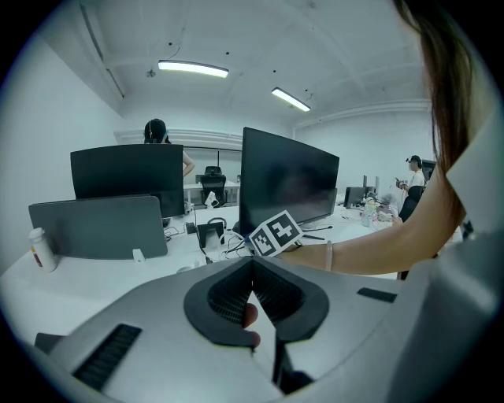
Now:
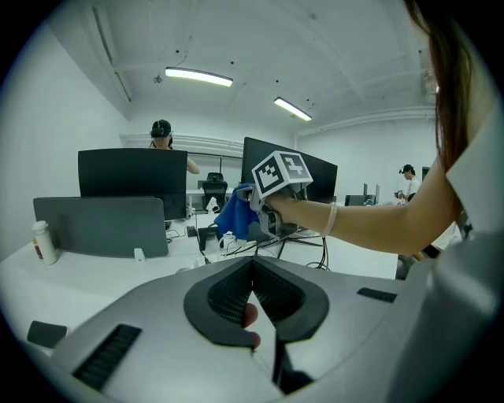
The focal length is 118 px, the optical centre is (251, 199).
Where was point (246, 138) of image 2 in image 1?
[245, 129]
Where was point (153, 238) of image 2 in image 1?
[151, 238]
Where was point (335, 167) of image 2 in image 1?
[337, 158]
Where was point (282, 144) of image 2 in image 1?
[281, 134]
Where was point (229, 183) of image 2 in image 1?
[227, 176]
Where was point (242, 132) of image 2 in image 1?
[239, 125]
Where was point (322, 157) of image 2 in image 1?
[322, 147]
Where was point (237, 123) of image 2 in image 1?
[234, 115]
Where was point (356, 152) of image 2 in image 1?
[355, 143]
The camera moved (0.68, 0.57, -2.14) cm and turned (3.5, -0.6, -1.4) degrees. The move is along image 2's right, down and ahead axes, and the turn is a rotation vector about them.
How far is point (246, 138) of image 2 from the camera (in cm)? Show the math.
Match in image 1: (245, 129)
Lens distortion: too large to triangulate
Estimated depth ~ 34.6 cm
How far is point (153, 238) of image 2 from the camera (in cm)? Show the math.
Match in image 1: (151, 238)
Lens distortion: too large to triangulate
Estimated depth ~ 36.6 cm
